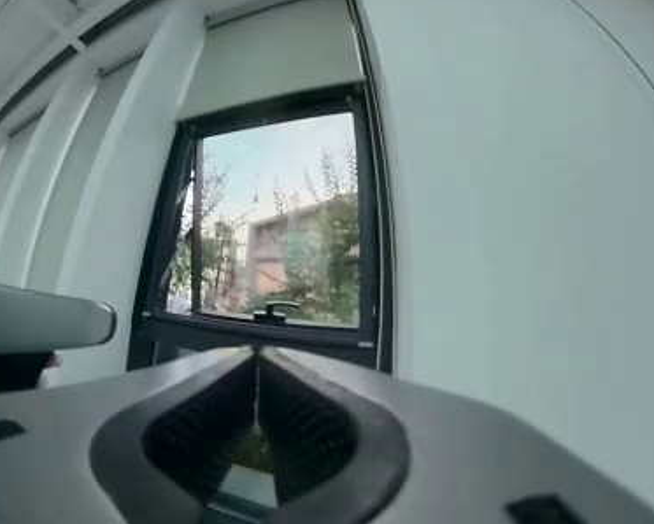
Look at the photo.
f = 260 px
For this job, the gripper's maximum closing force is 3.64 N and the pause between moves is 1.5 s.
- What's the camera depth reading for the blind seen at (272,56)? (in m) A rough figure will do. Leave out the unit.
= 0.83
- Tell me the distance between the camera and the spot at pixel (412,202). (in m) A rough figure will do. Leave out the unit.
= 0.41
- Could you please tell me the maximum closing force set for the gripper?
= The gripper's maximum closing force is set to 3.64 N.
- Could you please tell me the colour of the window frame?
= Dark grey or black
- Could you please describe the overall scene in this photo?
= The camera looks past a pair of gripper fingers towards a dark-framed window in a pale-walled room. Outside there are leafy plants, a building and a bright sky. Part of a pale, rounded object juts in from the left.
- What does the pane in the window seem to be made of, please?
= Clear glass
- For this photo, is the spot at pixel (144,39) or the spot at pixel (497,120) closer to the camera?
= spot at pixel (497,120)
